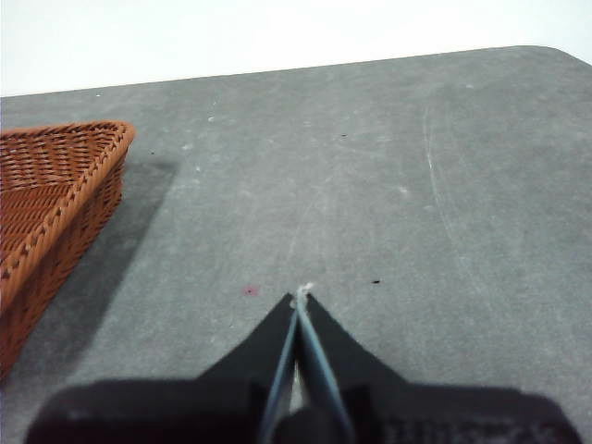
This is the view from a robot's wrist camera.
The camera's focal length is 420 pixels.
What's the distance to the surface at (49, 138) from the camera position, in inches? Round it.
16 inches
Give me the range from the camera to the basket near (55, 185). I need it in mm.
419 millimeters
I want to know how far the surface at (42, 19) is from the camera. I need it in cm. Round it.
65 centimeters
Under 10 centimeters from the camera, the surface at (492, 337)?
no
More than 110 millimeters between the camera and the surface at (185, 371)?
yes
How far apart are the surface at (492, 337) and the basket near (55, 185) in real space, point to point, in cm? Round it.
41 centimeters
